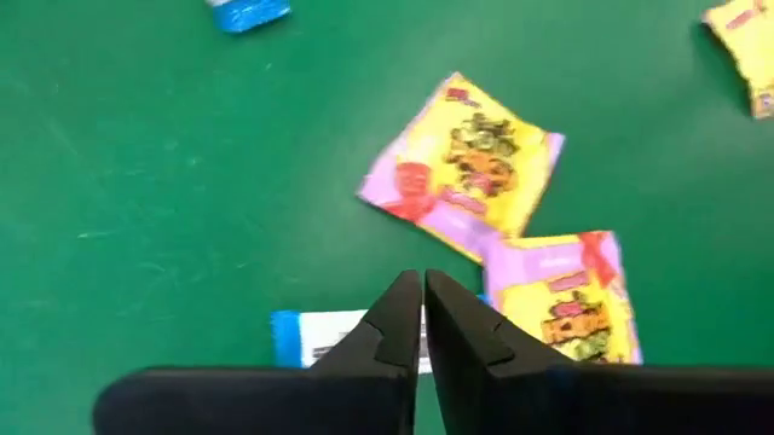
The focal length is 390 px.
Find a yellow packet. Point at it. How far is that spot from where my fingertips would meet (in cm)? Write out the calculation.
Where the fingertips would meet: pixel (425, 289), depth ≈ 11.0 cm
Yellow packet: pixel (457, 175), depth ≈ 18.2 cm
Ahead = object depth - fingertip depth = 18.2 - 11.0 = 7.2 cm
Right of the fingertips ≈ 2.2 cm
Down from the fingertips ≈ -4.0 cm
Distance = √(ahead² + right² + down²) = √(7.2² + 2.2² + (-4.0)²) = 8.5 cm
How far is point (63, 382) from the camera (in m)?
0.135
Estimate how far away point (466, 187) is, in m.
0.183
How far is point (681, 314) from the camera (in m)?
0.219
